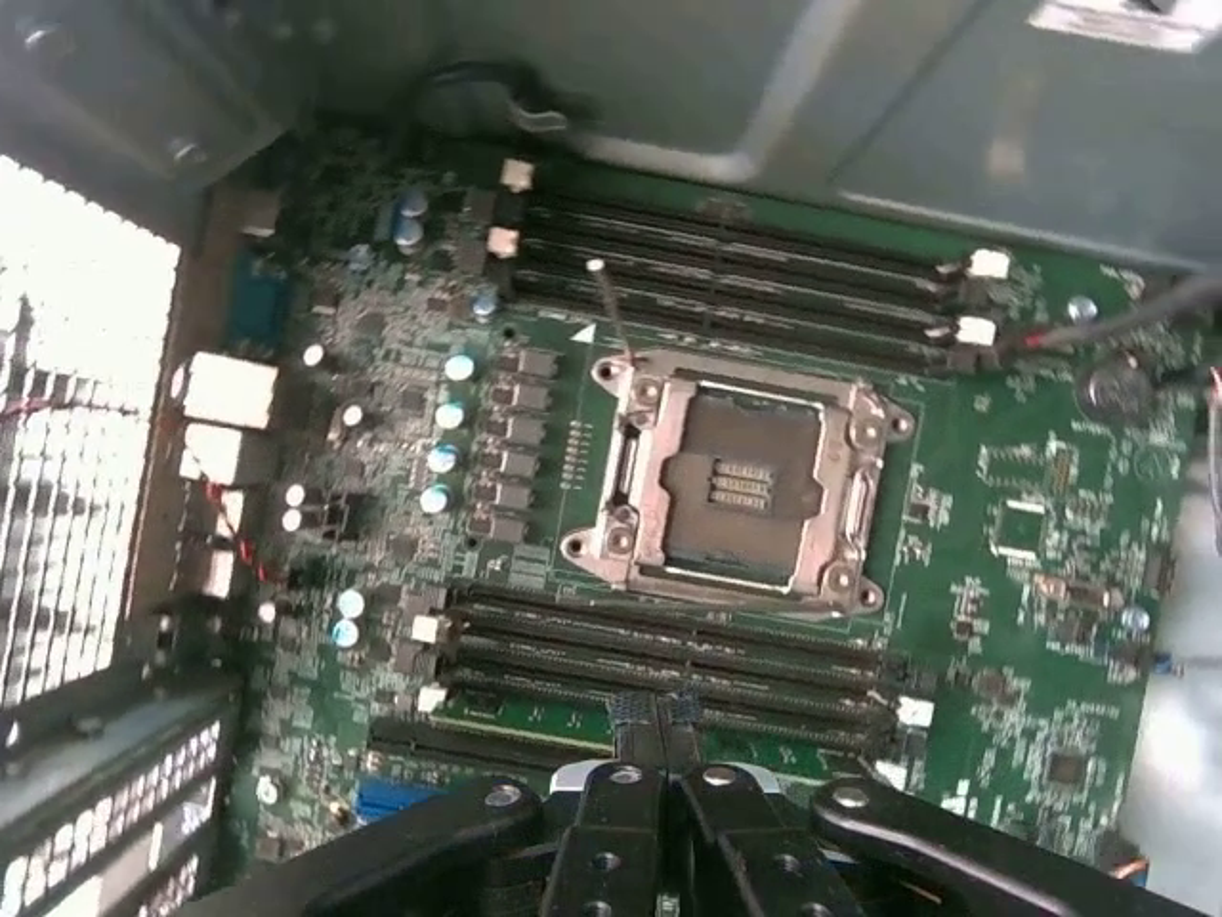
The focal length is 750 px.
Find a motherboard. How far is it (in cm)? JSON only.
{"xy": [625, 430], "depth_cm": 23.5}
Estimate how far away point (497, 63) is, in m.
0.195
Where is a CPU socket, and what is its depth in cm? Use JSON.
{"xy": [739, 486], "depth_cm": 23.7}
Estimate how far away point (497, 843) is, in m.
0.089
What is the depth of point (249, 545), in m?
0.229
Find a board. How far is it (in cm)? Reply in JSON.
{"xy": [1020, 554], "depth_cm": 24.1}
